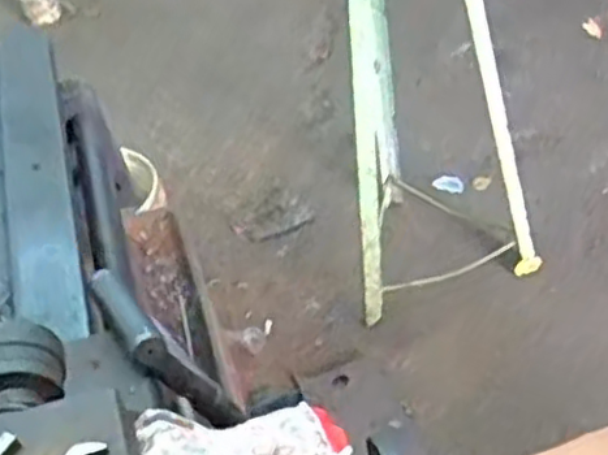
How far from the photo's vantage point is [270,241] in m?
2.17

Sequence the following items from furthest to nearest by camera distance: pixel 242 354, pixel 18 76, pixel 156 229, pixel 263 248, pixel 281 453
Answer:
pixel 263 248 > pixel 242 354 > pixel 156 229 > pixel 18 76 > pixel 281 453

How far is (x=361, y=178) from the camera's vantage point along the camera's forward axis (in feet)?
5.75

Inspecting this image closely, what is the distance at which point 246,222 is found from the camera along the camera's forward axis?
218.0 cm

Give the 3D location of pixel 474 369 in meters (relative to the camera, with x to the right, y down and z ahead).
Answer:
(0.390, 0.325, 1.944)

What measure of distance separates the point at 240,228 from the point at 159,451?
4.874 feet

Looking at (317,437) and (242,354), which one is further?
(242,354)

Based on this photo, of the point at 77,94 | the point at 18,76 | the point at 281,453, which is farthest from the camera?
the point at 77,94

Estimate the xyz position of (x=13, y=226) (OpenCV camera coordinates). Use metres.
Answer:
(-0.313, 0.002, 1.000)

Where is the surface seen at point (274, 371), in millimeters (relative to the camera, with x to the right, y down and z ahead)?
(-63, 307, 1858)

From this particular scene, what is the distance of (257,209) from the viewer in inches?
86.55

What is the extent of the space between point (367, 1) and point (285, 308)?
29.34 inches

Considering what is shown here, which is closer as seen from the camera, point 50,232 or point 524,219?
point 50,232

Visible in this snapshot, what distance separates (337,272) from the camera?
6.765 feet

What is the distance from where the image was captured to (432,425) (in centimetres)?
177.4

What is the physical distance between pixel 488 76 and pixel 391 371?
667 mm

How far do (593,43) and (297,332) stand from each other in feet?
4.59

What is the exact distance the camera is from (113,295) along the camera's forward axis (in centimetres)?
80.0

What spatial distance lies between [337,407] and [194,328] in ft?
1.53

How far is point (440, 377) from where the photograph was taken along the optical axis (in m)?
1.92

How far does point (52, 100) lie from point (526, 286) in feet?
3.91

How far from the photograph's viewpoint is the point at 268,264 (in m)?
2.10

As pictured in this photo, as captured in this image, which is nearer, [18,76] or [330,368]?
[18,76]
